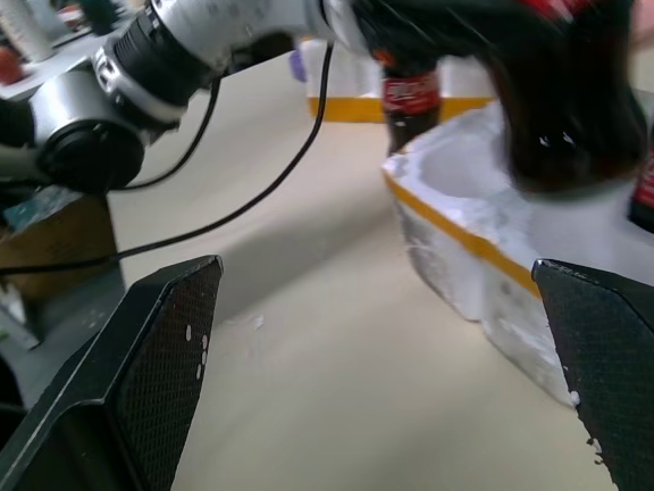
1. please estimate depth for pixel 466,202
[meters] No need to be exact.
0.26 m
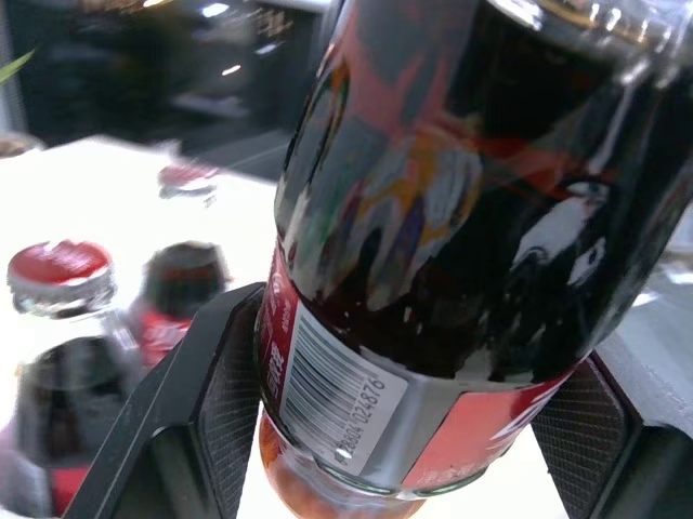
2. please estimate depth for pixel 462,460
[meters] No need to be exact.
0.06 m
